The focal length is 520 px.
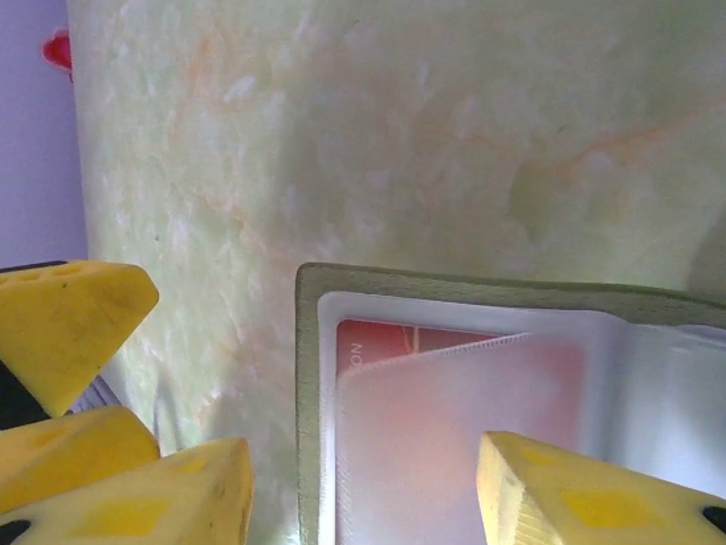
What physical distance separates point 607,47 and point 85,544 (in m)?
0.129

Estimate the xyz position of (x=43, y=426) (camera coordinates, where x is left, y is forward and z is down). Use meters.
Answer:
(0.056, 0.090, 0.027)

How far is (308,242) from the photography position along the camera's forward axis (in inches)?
8.17

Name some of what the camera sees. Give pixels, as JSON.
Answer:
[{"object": "red card", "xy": [431, 338]}, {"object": "card holder", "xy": [310, 377]}]

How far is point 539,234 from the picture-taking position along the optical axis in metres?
0.131

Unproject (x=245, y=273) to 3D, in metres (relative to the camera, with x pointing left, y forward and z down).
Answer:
(0.057, 0.251, 0.001)

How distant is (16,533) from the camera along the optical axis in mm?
62

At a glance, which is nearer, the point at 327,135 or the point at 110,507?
the point at 110,507

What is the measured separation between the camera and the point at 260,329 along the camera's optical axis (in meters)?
0.248

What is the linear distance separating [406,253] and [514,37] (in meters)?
0.070

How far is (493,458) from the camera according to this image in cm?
8.4

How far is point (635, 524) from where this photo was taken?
64 mm

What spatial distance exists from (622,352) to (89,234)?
1.543 feet

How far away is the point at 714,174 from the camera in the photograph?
0.101 meters

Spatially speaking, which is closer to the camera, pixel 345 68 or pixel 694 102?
pixel 694 102

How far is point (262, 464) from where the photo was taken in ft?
0.877

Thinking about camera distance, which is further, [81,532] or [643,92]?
[643,92]
